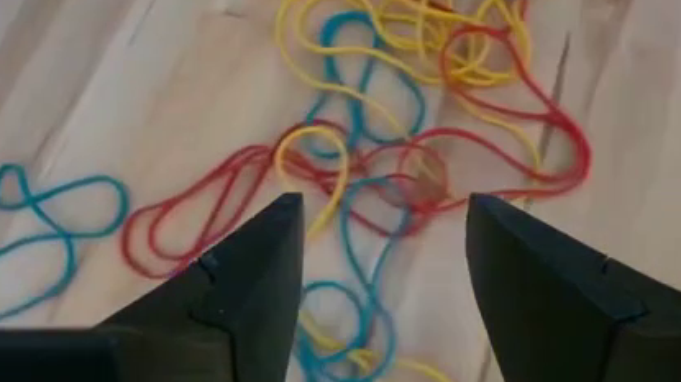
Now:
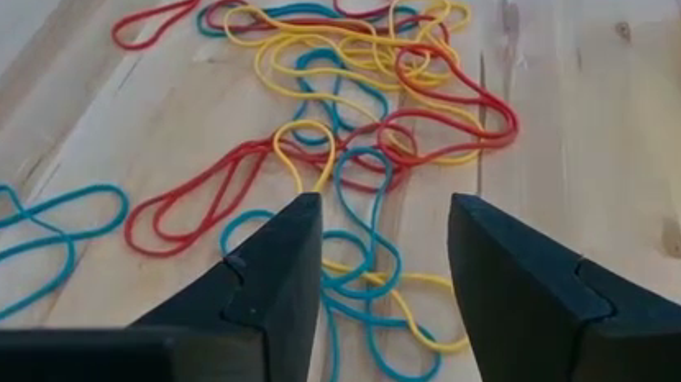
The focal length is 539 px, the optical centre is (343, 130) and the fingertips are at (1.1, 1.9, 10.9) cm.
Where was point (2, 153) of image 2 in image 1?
[18, 116]
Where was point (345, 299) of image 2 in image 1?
[328, 381]
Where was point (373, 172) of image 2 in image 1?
[389, 206]
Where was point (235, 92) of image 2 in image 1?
[250, 64]
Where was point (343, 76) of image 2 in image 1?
[376, 58]
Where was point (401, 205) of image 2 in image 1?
[413, 260]
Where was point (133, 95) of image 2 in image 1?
[143, 55]
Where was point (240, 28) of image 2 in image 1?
out of view
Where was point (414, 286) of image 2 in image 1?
[408, 375]
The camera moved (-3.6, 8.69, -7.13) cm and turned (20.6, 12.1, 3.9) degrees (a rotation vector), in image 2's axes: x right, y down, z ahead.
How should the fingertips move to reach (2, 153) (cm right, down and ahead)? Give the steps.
Match in image 1: (18, 116)
Lens distortion: small
Corrected for the turn = (18, 116) rotated by (-20.6, -12.1, -3.9) degrees = (-190, 367)
Disparity in y = 367 − 153 = 214 px
Pixels from centre = 367 − 130 = 237 px
Depth = (focal length × move down − pixels from centre × move ahead) / disparity = (539 × 8.69 − 237 × (-7.13)) / 214 = (4683.91 − (-1689.81)) / 214 = 6373.72 / 214 = 29.8 cm
Right of the camera ≈ -19.1 cm
Down from the camera ≈ 1.3 cm
Offset = (right, down, depth) − fingertips = (-19.1, 1.3, 29.8) − (1.1, 1.9, 10.9) = (-20.2, -0.6, 18.9) cm
Between the fingers? no
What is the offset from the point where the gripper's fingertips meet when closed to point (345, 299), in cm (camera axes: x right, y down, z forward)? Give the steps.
Match in image 1: (328, 381)
Lens distortion: small
Corrected for the turn = (328, 381) rotated by (-20.6, -12.1, -3.9) degrees = (219, 700)
Disparity in y = 700 − 299 = 401 px
Pixels from centre = 700 − 130 = 570 px
Depth = (focal length × move down − pixels from centre × move ahead) / disparity = (539 × 8.69 − 570 × (-7.13)) / 401 = (4683.91 − (-4064.1)) / 401 = 8748.01 / 401 = 21.8 cm
Right of the camera = (x − centre x) × depth / focal length = (345 − 343) × 21.8 / 539 = 0.1 cm
Down from the camera = (y − centre y) × depth / focal length = (299 − 130) × 21.8 / 539 = 6.8 cm
Offset = (right, down, depth) − fingertips = (0.1, 6.8, 21.8) − (1.1, 1.9, 10.9) = (-1.0, 4.9, 10.9) cm
Between the fingers? no
